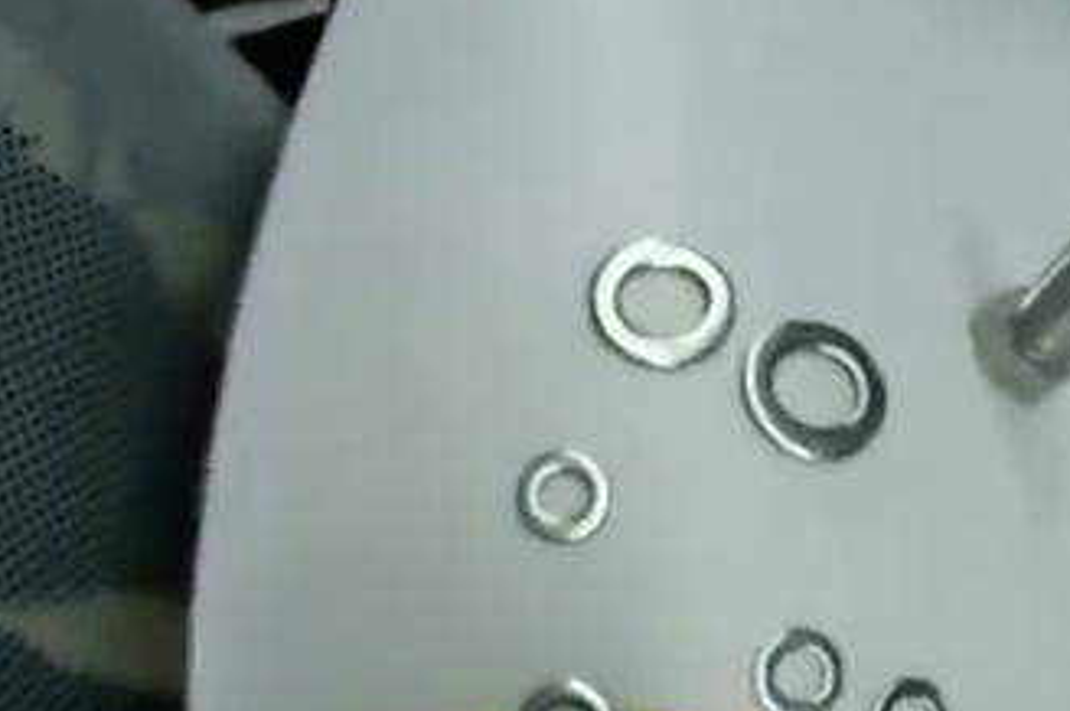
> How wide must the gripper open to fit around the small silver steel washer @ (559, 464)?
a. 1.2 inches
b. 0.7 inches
b
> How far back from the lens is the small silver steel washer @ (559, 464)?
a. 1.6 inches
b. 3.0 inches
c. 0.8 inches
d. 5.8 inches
d
